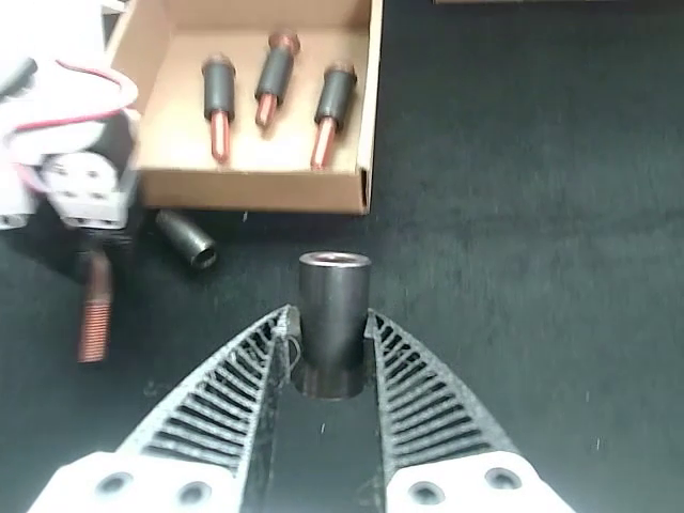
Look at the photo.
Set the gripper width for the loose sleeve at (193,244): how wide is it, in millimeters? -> Maybe 17 mm.
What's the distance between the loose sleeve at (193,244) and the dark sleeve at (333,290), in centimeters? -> I get 14.9 cm.
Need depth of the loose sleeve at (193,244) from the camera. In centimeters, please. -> About 24.9 cm from the camera.
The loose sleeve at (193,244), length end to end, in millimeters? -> Probably 40 mm.
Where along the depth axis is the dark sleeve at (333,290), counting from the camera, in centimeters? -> Its depth is about 12.0 cm.
